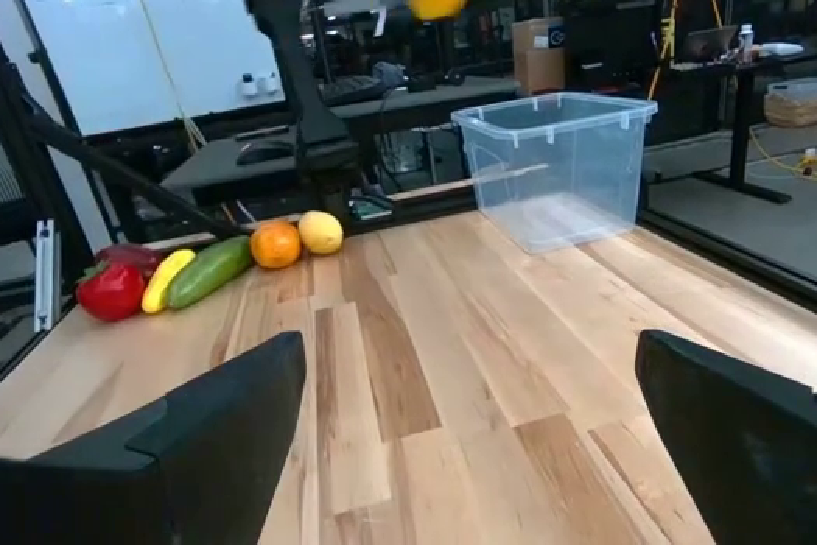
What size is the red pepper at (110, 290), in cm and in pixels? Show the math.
Actual size ≈ 6.7 cm
Opposite edges: (108, 320), (113, 263)
Apparent size = √((113 - 108)² + (320 - 263)²) = 57 px
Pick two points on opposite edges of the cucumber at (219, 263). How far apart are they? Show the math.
Actual size ≈ 12.0 cm
Opposite edges: (168, 296), (248, 245)
Apparent size = √((248 - 168)² + (296 - 245)²) = 95 px
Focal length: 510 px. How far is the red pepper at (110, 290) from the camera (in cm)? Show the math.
Distance = focal length · actual size / apparent size = 510 · 6.7 / 57 = 59.9 cm
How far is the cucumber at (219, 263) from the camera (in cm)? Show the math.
Distance = focal length · actual size / apparent size = 510 · 12.0 / 95 = 64.4 cm
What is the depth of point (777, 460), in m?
0.070
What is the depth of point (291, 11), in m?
0.745
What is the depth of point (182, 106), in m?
2.901
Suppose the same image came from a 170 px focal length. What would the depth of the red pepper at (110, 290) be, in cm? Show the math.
Distance = focal length · actual size / apparent size = 170 · 6.7 / 57 = 20.0 cm
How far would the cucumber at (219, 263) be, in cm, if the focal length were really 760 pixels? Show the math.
Distance = focal length · actual size / apparent size = 760 · 12.0 / 95 = 96.0 cm
